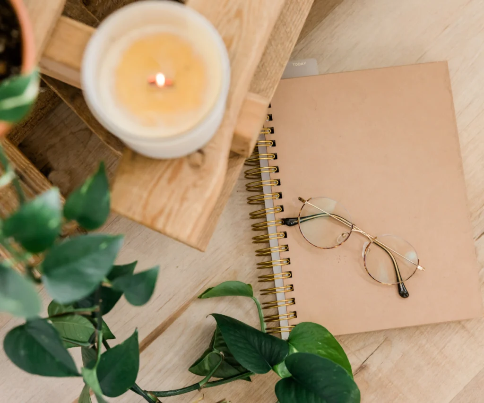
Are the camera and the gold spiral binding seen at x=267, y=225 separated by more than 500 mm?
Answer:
Yes.
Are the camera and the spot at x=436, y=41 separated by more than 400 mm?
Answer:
Yes.
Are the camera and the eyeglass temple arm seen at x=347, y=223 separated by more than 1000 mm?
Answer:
No.
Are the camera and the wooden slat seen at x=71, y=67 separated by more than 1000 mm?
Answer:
No.
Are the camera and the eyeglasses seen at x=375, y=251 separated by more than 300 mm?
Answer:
Yes.
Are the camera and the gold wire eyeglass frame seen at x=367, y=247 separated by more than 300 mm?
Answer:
Yes.
